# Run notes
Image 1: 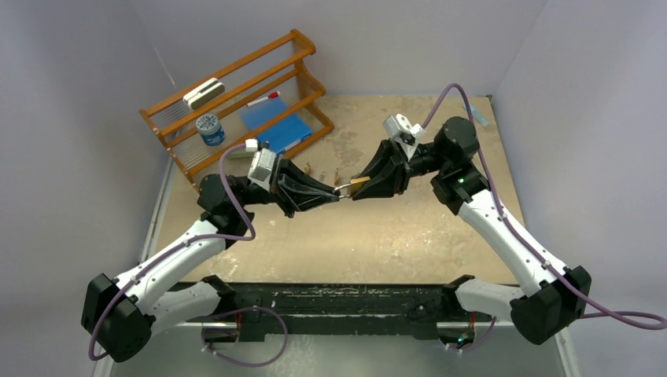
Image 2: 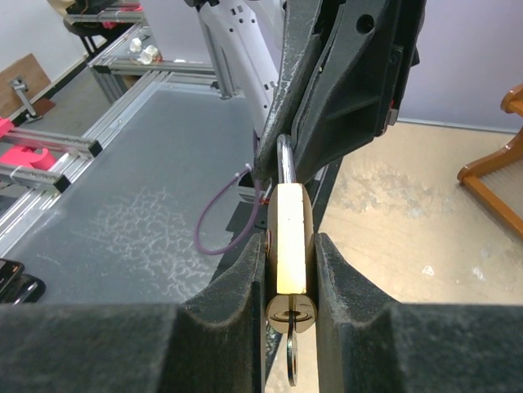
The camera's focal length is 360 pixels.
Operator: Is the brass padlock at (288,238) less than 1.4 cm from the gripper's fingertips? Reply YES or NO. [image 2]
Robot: NO.
